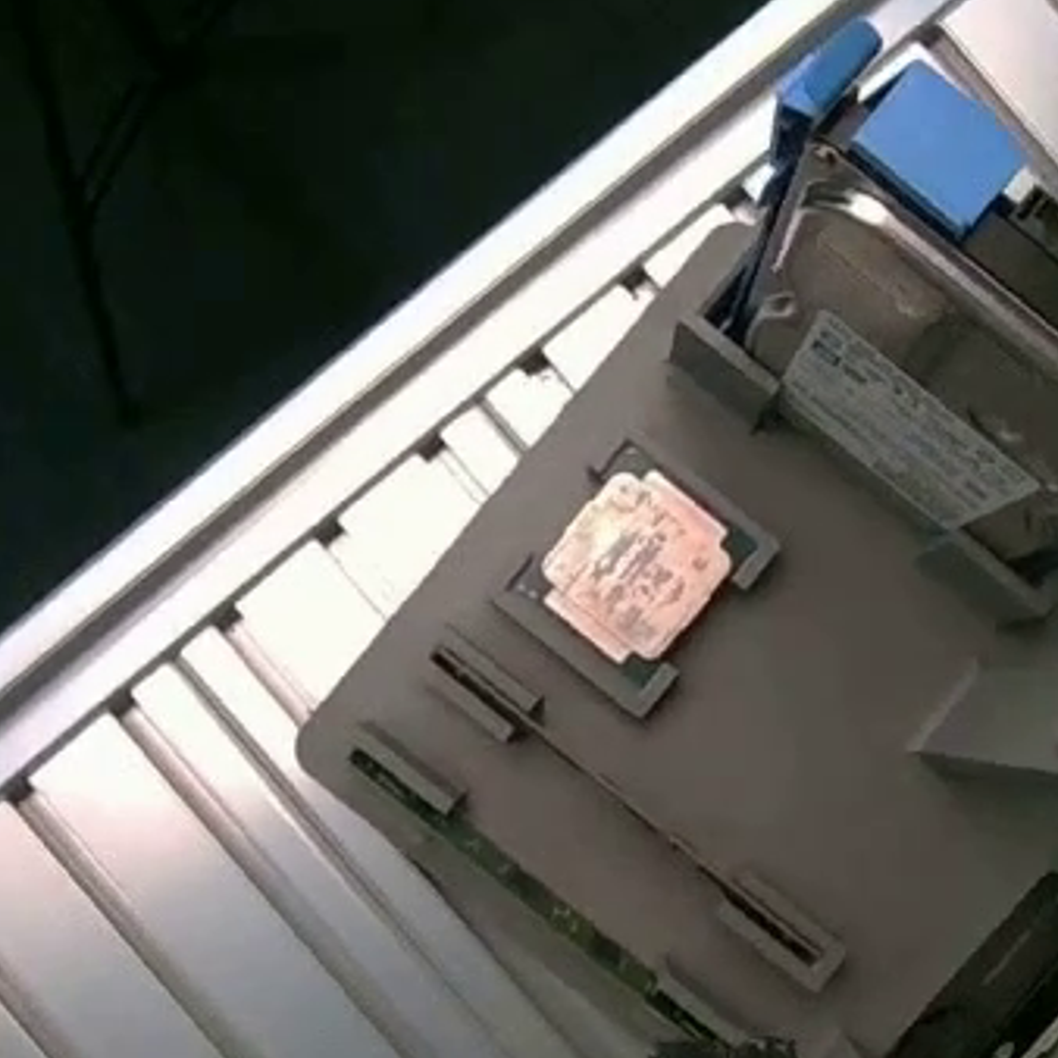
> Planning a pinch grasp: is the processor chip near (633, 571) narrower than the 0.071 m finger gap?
yep
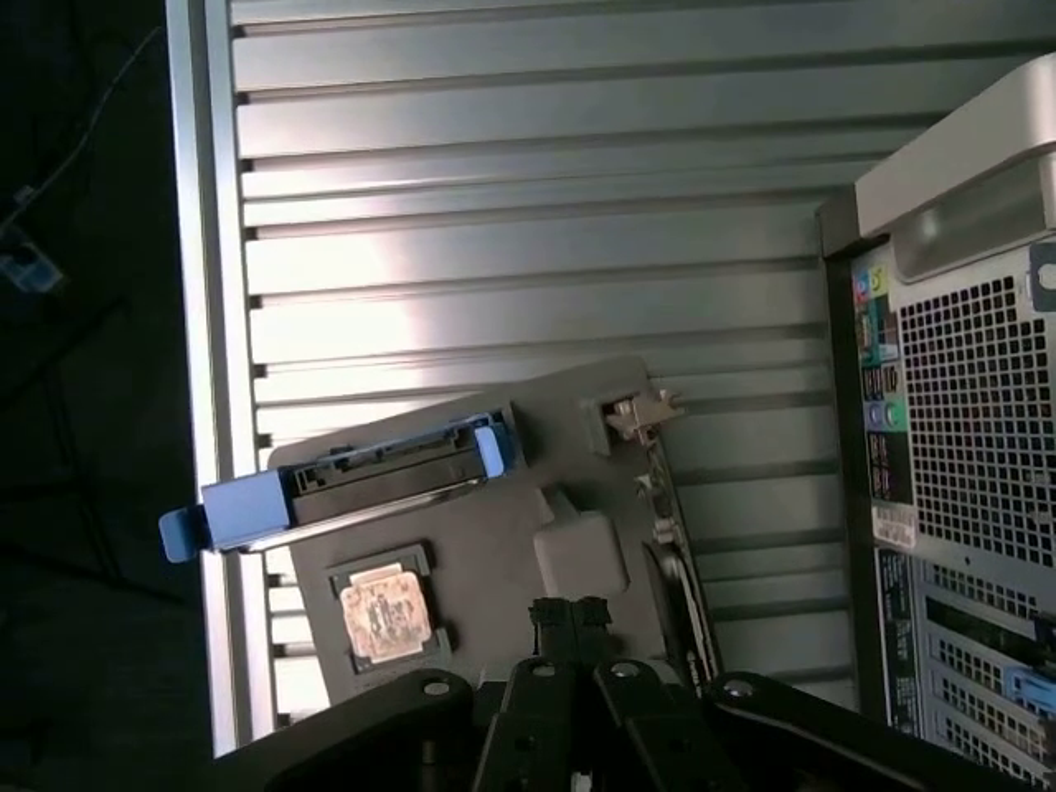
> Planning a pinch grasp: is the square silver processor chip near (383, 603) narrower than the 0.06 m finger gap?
yep
